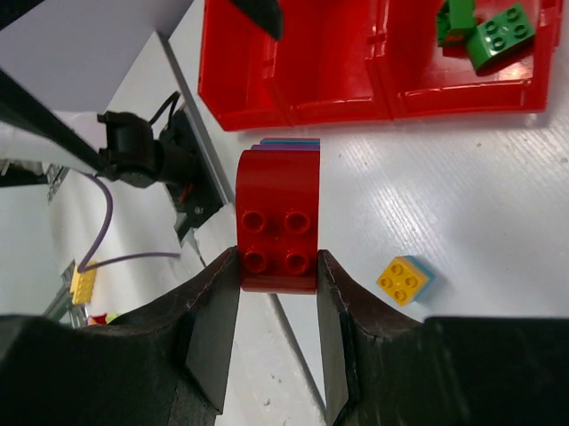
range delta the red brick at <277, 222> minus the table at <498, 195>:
-165 millimetres
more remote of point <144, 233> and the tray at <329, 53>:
point <144, 233>
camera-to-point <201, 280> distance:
104 millimetres
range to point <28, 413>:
35 millimetres
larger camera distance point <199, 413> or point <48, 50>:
point <48, 50>
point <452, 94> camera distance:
285 millimetres
